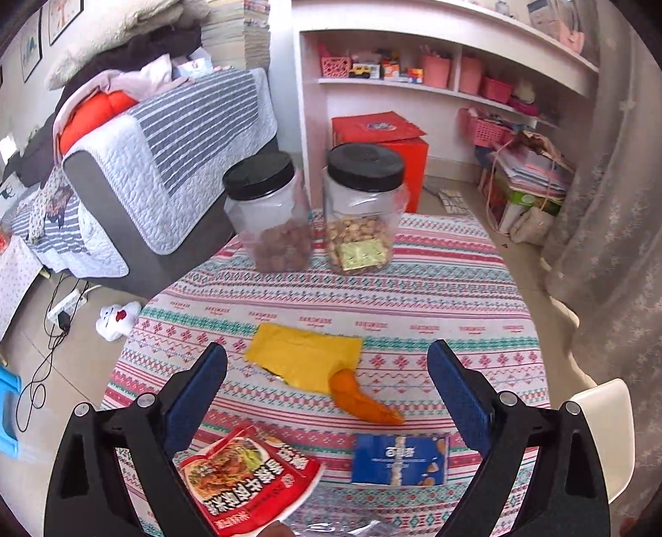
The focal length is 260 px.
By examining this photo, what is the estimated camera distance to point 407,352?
301 millimetres

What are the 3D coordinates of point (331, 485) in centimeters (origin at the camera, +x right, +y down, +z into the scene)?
(0.2, 21.9, 19.8)

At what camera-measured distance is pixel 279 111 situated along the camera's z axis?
96.1 cm

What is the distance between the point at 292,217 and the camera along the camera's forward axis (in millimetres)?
324

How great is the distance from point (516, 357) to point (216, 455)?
1.200ft

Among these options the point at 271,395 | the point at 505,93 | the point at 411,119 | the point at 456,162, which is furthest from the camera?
the point at 456,162

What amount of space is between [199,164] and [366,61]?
2.180 ft

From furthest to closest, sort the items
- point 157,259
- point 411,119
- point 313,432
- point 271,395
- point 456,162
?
point 456,162, point 411,119, point 157,259, point 271,395, point 313,432

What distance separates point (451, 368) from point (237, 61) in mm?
961

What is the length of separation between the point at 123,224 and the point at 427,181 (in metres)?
1.133

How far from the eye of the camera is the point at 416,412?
0.249 m

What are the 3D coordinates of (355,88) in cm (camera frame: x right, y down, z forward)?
(10.1, -73.5, 88.2)

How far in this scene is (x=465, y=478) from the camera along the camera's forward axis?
0.614 feet

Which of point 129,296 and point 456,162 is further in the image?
point 456,162

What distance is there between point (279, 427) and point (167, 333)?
211 millimetres

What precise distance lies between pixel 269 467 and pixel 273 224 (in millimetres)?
266

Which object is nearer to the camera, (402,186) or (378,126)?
(402,186)

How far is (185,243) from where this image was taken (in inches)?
21.88

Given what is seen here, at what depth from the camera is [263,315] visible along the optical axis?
33.9 cm

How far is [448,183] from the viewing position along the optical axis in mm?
1080

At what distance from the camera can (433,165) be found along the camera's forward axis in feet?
3.575

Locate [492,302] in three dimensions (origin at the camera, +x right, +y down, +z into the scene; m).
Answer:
(0.241, 0.050, 0.336)
